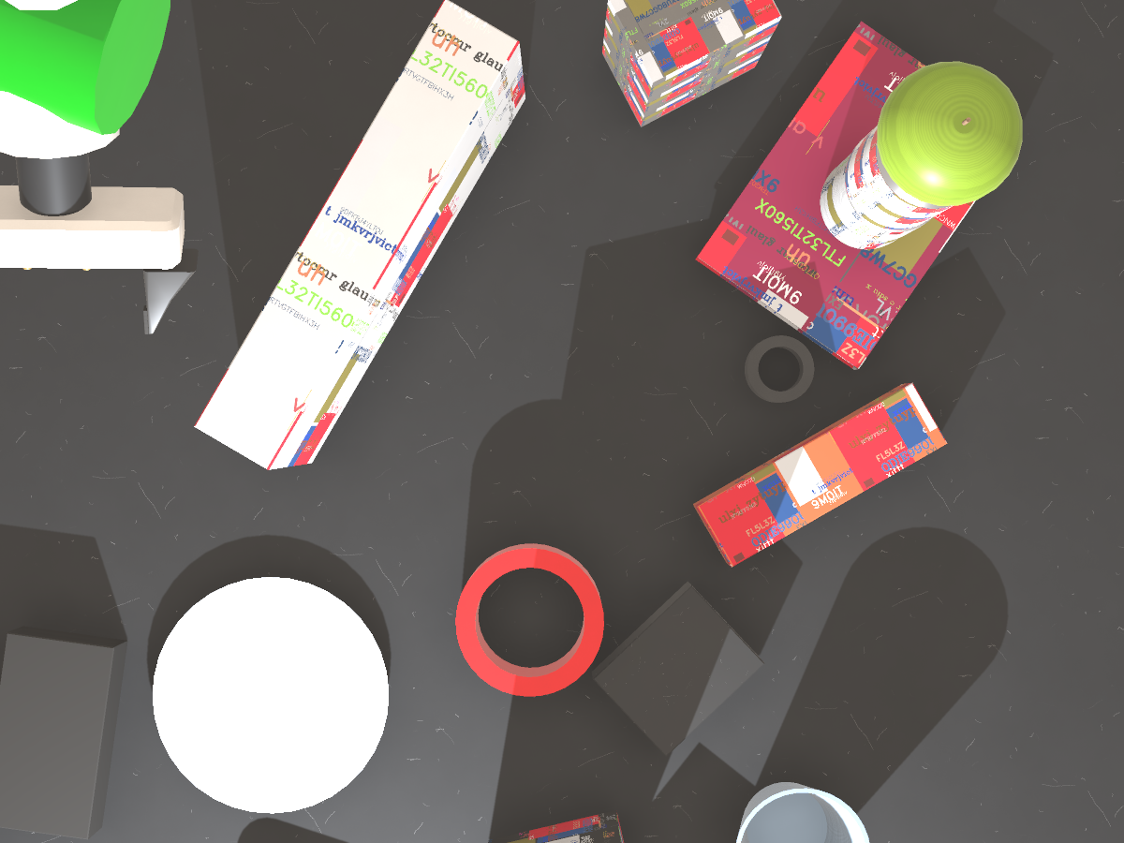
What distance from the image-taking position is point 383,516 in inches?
50.54

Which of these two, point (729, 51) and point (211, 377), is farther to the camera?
point (211, 377)

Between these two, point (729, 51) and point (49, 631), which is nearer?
point (729, 51)

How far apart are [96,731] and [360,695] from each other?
0.184 m

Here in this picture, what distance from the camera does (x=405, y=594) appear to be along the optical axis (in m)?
1.284

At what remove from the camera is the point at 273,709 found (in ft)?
4.197

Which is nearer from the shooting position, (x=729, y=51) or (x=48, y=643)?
(x=729, y=51)

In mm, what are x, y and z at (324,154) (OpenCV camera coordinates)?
(-171, -193, 1284)

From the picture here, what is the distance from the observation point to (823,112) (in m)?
1.263

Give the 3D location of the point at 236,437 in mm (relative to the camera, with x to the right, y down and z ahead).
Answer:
(-199, 10, 1091)

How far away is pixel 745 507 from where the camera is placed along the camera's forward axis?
124.3 cm

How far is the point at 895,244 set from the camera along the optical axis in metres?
1.263

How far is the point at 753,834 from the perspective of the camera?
1279 mm

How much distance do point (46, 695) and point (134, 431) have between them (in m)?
0.195

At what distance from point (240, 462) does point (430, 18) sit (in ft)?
1.141

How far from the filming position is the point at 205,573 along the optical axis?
4.211ft

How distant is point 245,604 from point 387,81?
389 mm

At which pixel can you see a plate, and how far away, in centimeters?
(271, 695), 127.9 centimeters
